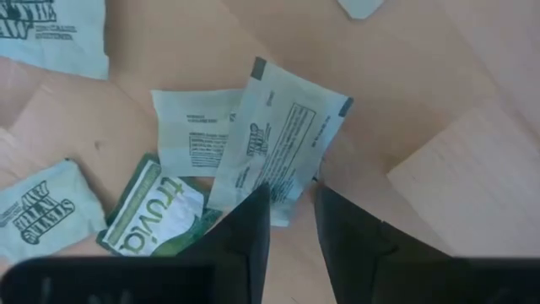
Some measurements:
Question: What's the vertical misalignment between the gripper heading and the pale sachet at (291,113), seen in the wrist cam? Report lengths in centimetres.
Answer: up by 3.6

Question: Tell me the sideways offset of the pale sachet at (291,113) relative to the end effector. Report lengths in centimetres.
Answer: left by 0.3

